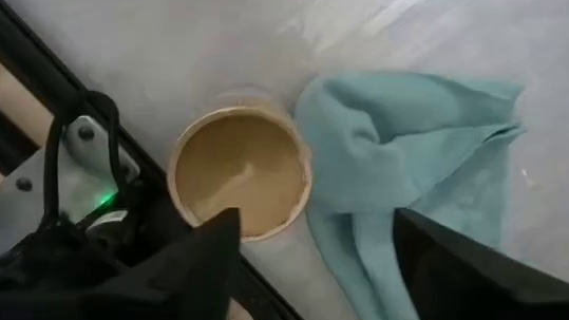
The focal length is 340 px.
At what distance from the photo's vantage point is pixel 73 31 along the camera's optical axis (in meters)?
0.219

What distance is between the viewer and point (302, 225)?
0.275 meters

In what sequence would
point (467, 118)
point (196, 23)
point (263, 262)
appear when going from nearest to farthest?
point (196, 23) < point (467, 118) < point (263, 262)

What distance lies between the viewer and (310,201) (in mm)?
259

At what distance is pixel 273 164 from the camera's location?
0.482ft

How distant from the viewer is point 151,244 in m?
0.188

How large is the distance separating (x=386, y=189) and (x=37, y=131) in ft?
0.766

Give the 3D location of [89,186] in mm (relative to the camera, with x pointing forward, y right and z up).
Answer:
(221, -126, -17)

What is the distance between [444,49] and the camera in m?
0.244

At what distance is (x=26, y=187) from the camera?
0.219 m

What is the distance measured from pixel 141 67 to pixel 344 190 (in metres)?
0.159

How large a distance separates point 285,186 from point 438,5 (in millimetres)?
182

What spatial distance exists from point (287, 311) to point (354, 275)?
0.213 ft

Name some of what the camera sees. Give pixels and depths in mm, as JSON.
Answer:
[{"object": "small round tan-lidded spice jar", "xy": [242, 173], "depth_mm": 151}, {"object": "crumpled teal cloth", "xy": [403, 173], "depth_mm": 215}]

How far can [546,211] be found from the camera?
0.296 metres

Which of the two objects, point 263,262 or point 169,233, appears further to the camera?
point 263,262

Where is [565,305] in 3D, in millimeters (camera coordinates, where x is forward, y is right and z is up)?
(47, 40, -21)

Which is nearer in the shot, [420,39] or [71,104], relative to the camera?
[71,104]
